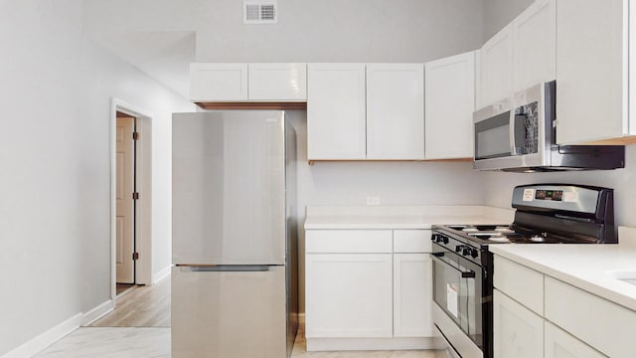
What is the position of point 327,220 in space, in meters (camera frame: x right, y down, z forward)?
(0.07, 0.30, 2.91)

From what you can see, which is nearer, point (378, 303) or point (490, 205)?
point (378, 303)

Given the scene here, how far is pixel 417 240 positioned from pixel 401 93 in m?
1.05

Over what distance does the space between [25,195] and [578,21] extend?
321 cm

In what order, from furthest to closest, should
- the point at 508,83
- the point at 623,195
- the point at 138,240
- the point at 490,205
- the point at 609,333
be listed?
the point at 138,240 > the point at 490,205 > the point at 508,83 > the point at 623,195 > the point at 609,333

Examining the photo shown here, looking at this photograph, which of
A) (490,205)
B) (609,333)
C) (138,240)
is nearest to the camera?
(609,333)

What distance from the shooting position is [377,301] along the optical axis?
105 inches

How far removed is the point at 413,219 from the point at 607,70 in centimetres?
173

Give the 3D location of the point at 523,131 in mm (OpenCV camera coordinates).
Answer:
(997, -229, 1951)

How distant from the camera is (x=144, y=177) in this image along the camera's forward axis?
4.69 metres

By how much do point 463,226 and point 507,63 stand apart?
100 centimetres

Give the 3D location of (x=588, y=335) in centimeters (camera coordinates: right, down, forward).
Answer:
(81, 47, 119)

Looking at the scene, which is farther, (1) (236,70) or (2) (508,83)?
(1) (236,70)

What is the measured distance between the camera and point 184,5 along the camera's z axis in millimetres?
3305

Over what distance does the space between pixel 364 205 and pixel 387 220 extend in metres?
0.37

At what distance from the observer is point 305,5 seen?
10.9 feet

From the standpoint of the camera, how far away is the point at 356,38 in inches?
130

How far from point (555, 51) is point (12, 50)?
3075 millimetres

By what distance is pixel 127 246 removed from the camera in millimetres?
4656

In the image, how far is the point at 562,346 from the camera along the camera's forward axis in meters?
1.32

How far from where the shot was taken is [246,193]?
8.21ft

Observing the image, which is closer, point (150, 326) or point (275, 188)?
point (275, 188)

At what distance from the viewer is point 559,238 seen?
2061mm
